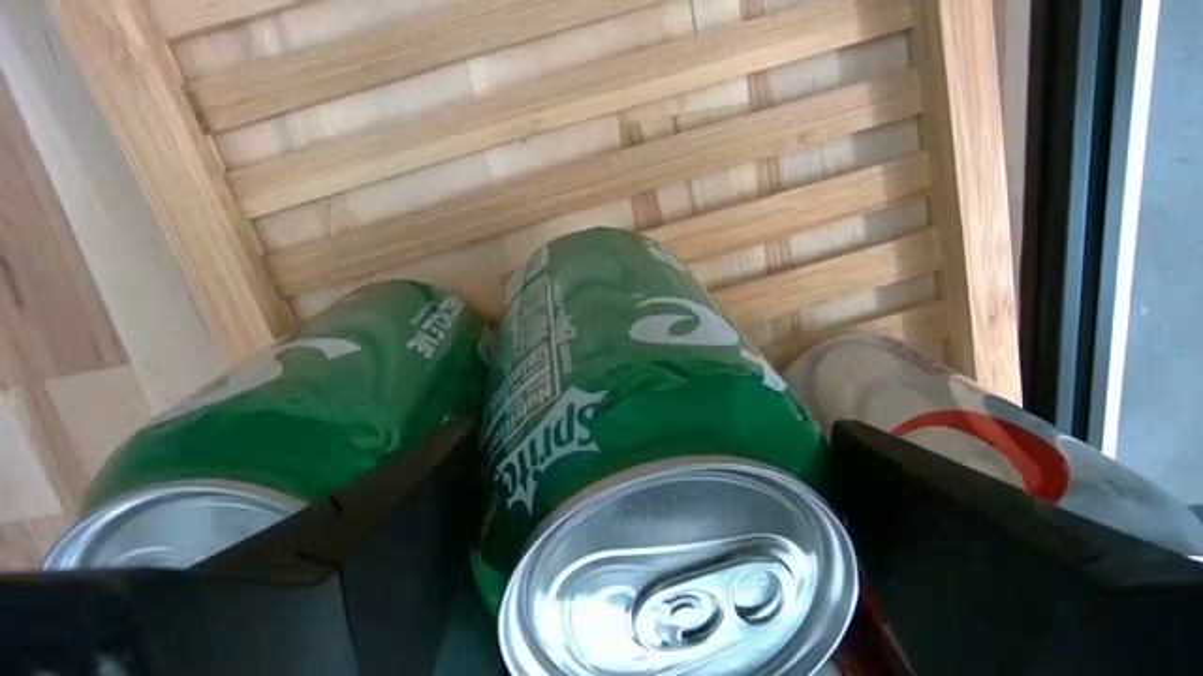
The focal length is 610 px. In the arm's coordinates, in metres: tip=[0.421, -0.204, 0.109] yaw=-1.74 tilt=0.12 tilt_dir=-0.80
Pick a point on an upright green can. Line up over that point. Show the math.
Upright green can: pixel (647, 491)
Where the gripper would land: (671, 441)
Error right in the picture ≈ -0.008 m
Error up in the picture ≈ 0.005 m (as if seen from straight overhead; perspective puts the point's pixel below the landing spot)
Picture right, in the arm's axes = (cos(yaw), sin(yaw)) = (cos(-1.74), sin(-1.74)) = (-0.168, -0.986)
Picture up, in the arm's axes = (-sin(yaw), cos(yaw)) = (0.986, -0.168)
Move = error right * picture right + error up * picture up = -0.008 * (-0.168, -0.986) + 0.005 * (0.986, -0.168) = (0.006, 0.007) m
New position = tip + move = (0.421, -0.204) + (0.006, 0.007) = (0.427, -0.197) m
Length of the move = sqrt(0.006^2 + 0.007^2) = 0.009 m
Lined up already (within 0.02 m)? 0.009 < 0.02, so yes
